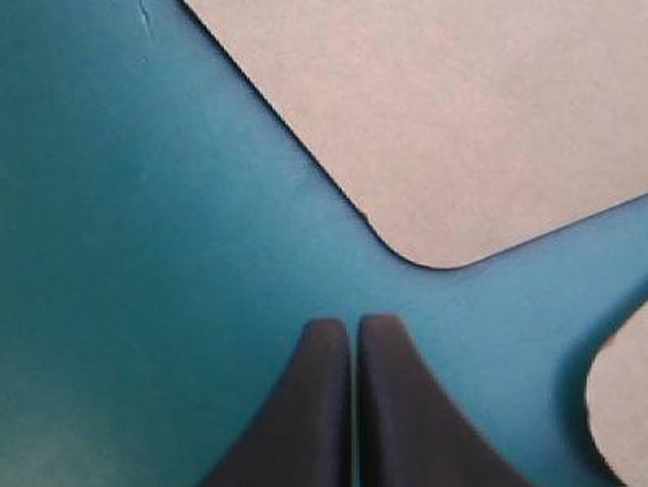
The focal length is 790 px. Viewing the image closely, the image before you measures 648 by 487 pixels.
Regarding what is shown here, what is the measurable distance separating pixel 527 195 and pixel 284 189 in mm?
63

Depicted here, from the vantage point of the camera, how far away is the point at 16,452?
0.202 m

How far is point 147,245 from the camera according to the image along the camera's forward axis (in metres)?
0.207

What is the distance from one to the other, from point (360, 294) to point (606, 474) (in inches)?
2.80

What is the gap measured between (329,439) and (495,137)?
136 millimetres

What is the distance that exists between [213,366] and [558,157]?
102 mm

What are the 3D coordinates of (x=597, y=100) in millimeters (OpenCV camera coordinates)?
(72, -37, 205)

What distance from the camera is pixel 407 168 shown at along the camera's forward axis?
0.675ft

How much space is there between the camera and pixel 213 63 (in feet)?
0.697

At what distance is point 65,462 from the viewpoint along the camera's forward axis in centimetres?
20.1

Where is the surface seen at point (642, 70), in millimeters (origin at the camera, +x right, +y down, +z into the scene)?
(84, -46, 205)

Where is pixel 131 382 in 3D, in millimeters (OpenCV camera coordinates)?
(-47, 34, 203)

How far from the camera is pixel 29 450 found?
202mm

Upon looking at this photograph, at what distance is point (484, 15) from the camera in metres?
0.210

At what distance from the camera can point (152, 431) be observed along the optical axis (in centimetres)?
20.1

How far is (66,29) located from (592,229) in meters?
0.149

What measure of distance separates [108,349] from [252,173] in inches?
2.22

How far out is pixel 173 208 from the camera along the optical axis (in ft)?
0.682
